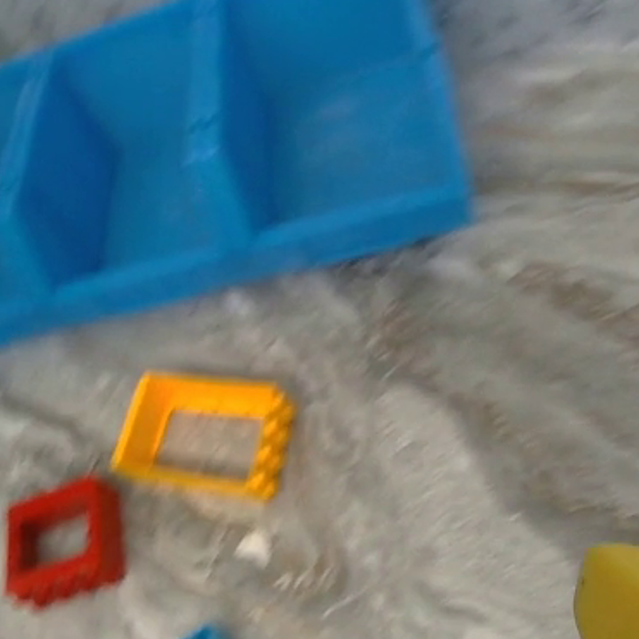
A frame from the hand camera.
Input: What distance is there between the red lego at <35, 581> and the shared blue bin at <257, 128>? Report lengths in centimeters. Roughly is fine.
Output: That's roughly 36 centimeters.
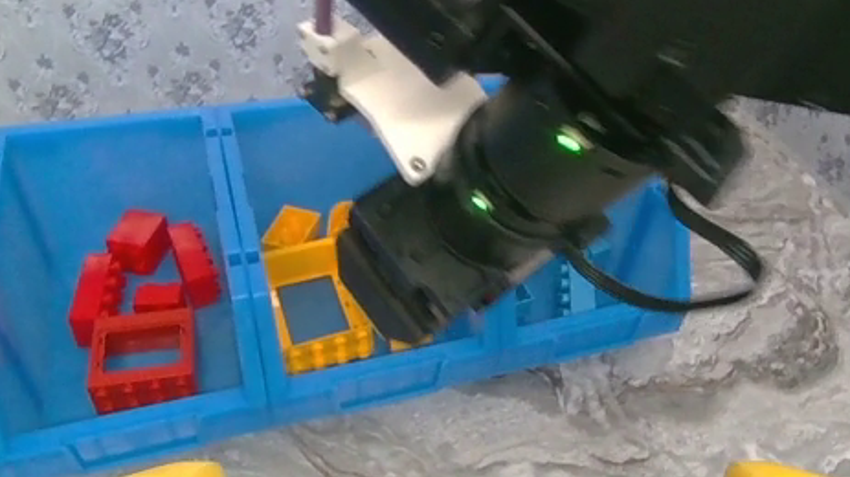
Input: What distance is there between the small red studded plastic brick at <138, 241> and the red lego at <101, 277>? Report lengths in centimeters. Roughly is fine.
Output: That's roughly 4 centimeters.
